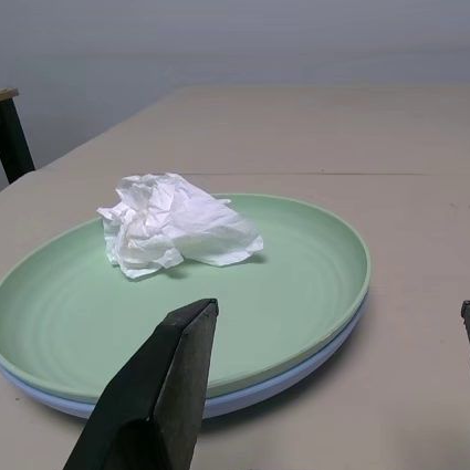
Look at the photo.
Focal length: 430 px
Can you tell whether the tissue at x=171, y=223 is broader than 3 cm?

yes

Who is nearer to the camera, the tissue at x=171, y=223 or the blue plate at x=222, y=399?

the blue plate

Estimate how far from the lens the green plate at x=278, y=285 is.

around 9.4 in

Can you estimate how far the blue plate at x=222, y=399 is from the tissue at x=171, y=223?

around 4.9 in

